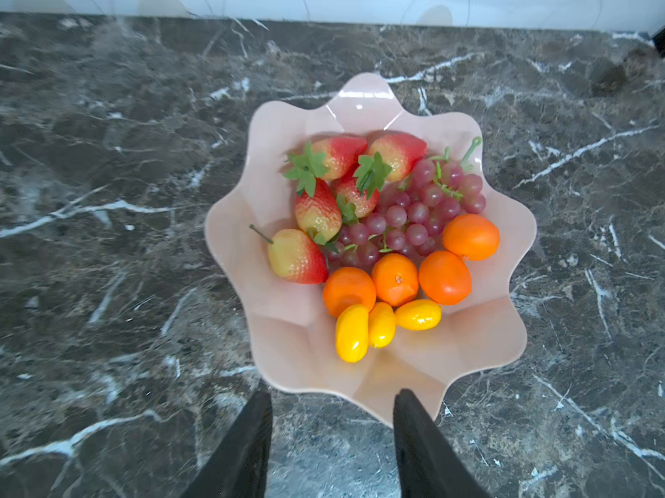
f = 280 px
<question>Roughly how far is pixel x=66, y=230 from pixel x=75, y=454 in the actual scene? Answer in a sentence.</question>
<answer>From pixel x=66, y=230 to pixel x=75, y=454 it is 0.159 meters.</answer>
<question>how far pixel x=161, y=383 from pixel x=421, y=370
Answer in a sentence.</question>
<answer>The vector from pixel x=161, y=383 to pixel x=421, y=370 has a length of 0.201 meters.</answer>
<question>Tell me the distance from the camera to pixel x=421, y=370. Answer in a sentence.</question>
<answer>From the viewpoint of this photo, pixel x=421, y=370 is 0.211 meters away.</answer>
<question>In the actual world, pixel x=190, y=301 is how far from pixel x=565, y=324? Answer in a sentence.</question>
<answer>The Euclidean distance from pixel x=190, y=301 to pixel x=565, y=324 measures 0.369 meters.</answer>
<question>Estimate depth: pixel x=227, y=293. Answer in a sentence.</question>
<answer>From the look of it, pixel x=227, y=293 is 0.241 meters from the camera.</answer>
